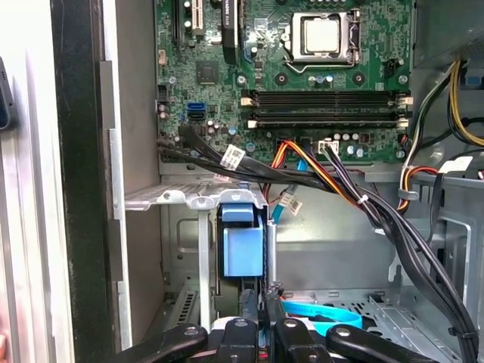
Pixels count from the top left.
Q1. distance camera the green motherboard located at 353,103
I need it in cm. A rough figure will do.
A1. 29cm

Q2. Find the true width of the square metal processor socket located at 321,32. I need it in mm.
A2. 33mm

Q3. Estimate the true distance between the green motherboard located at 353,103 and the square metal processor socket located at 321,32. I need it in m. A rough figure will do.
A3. 0.07m

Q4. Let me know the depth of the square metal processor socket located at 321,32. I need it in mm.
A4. 281mm

